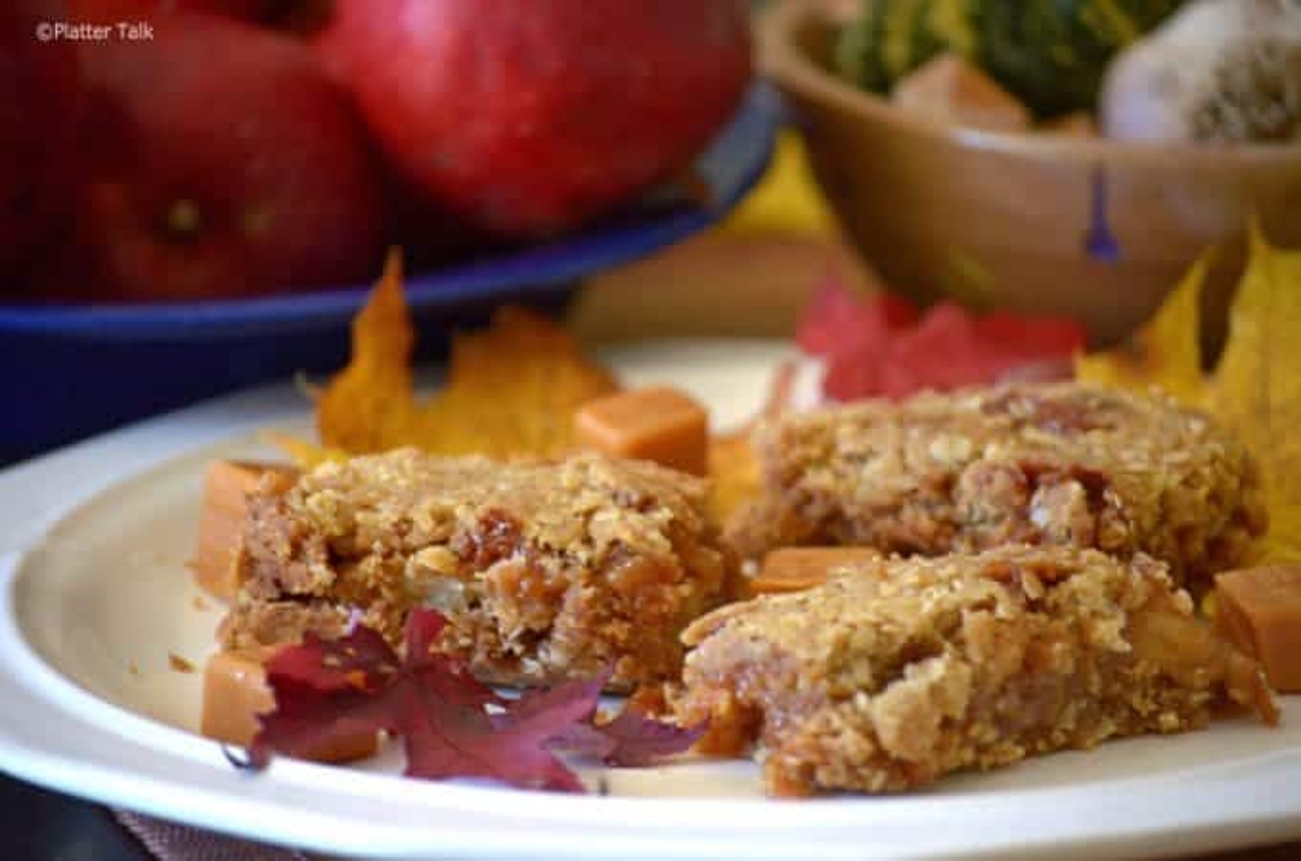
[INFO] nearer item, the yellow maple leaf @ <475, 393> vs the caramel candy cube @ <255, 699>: the caramel candy cube
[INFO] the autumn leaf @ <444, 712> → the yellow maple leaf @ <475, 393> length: 131 mm
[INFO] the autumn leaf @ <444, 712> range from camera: 334 mm
